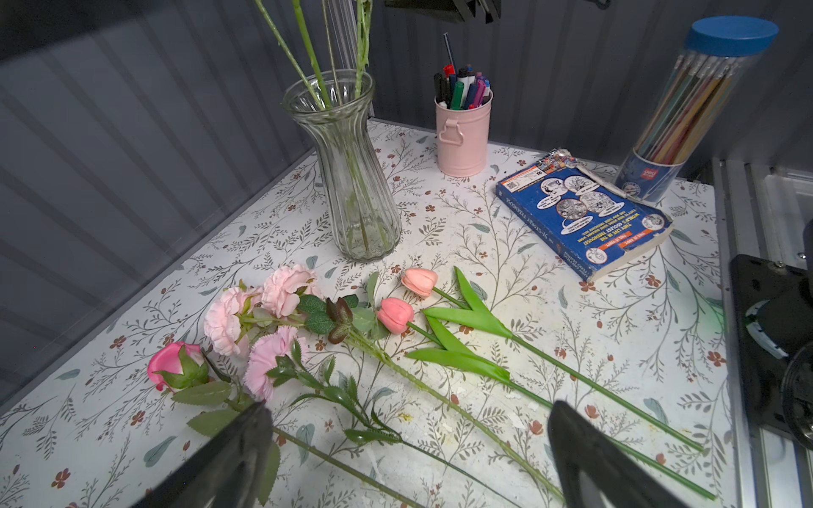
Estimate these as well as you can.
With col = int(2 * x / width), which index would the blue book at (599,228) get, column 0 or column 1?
column 1

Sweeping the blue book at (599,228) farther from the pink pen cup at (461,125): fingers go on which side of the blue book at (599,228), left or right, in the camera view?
left

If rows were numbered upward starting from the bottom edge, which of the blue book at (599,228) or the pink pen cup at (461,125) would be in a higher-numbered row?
the pink pen cup

